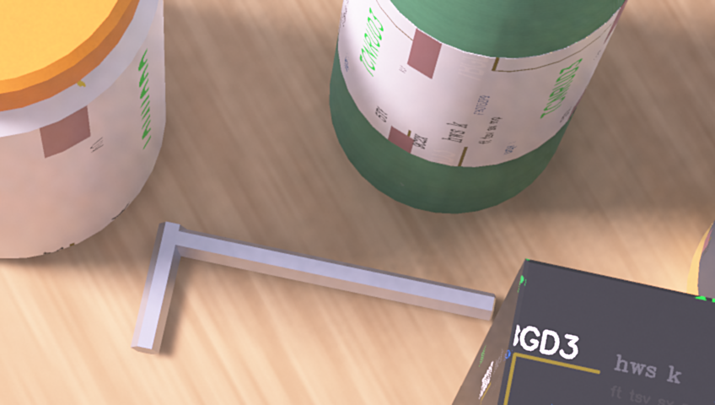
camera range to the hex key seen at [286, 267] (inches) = 23.8
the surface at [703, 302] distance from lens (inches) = 17.0
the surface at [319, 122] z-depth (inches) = 24.5
